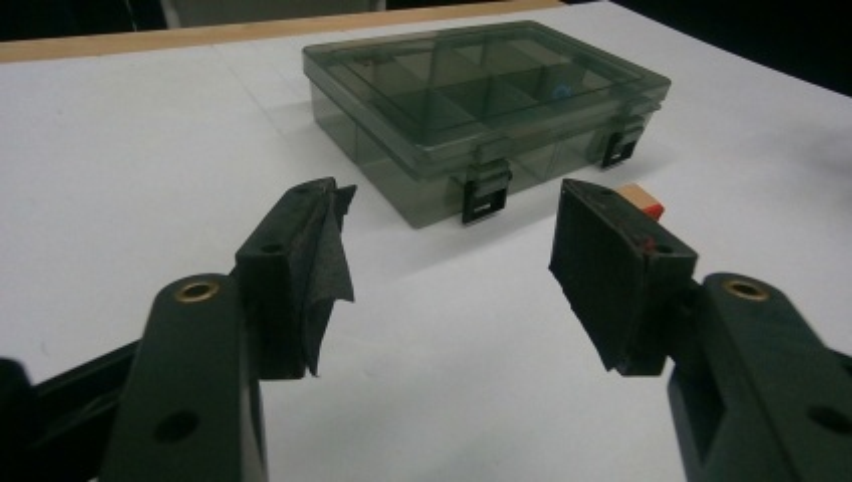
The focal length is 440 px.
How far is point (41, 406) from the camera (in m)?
0.062
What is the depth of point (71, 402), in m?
0.066
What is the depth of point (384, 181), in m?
0.234
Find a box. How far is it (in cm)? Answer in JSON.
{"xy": [433, 131], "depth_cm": 20.3}
